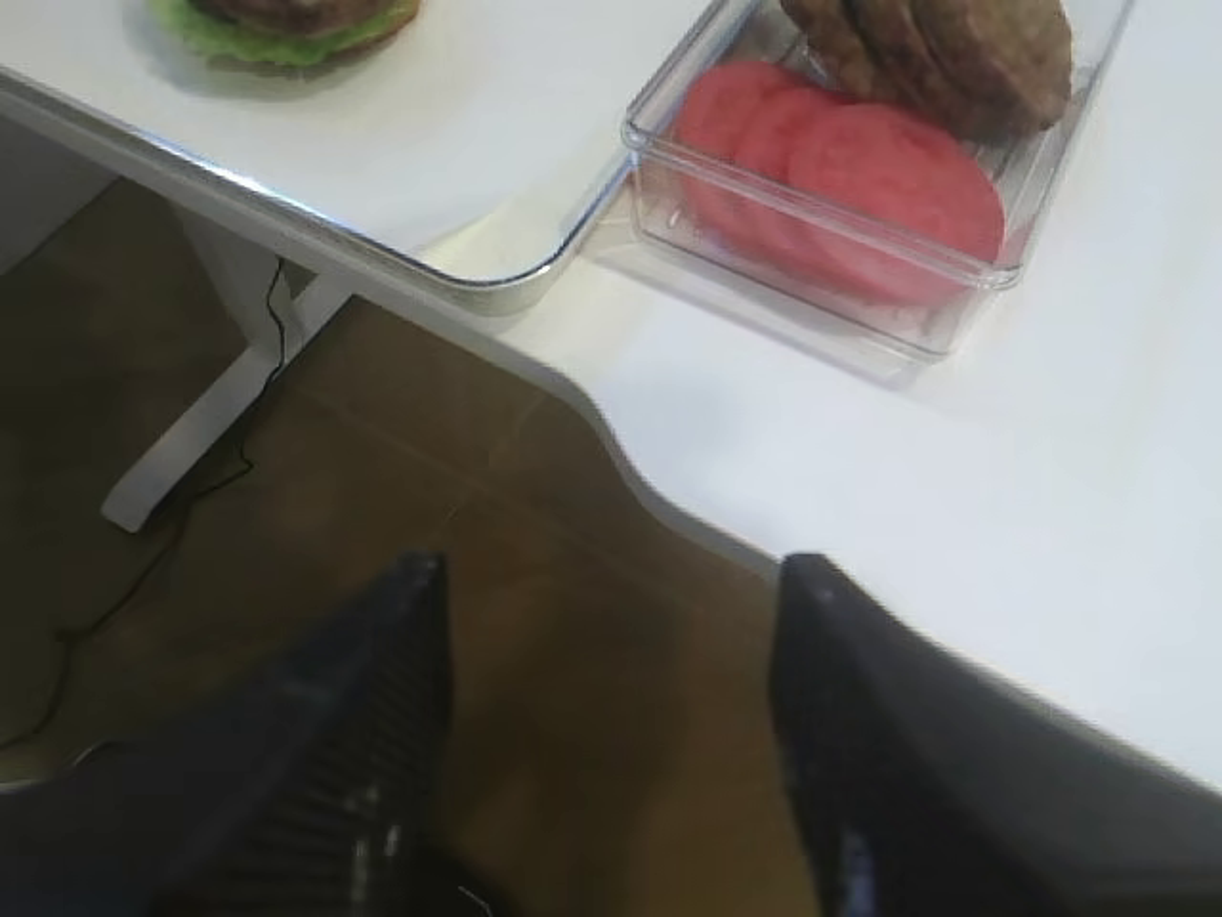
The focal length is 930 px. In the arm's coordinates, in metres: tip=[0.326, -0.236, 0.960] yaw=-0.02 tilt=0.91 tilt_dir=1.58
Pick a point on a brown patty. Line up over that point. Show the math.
Brown patty: pixel (1007, 52)
Where the gripper would land: (626, 800)
Gap right in the image: about 0.130 m
Gap up in the image: about 0.234 m
Image right, in the arm's axes = (cos(yaw), sin(yaw)) = (cos(-0.02), sin(-0.02)) = (1.000, -0.020)
Image up, in the arm's axes = (-sin(yaw), cos(yaw)) = (0.020, 1.000)
Move = gap right * image right + gap up * image up = 0.130 * (1.000, -0.020) + 0.234 * (0.020, 1.000) = (0.135, 0.231) m
New position = tip + move = (0.326, -0.236) + (0.135, 0.231) = (0.461, -0.005) m
Length of the move = sqrt(0.135^2 + 0.231^2) = 0.268 m
Lined up before the move (within 0.02 m)? 0.268 >= 0.02, so no
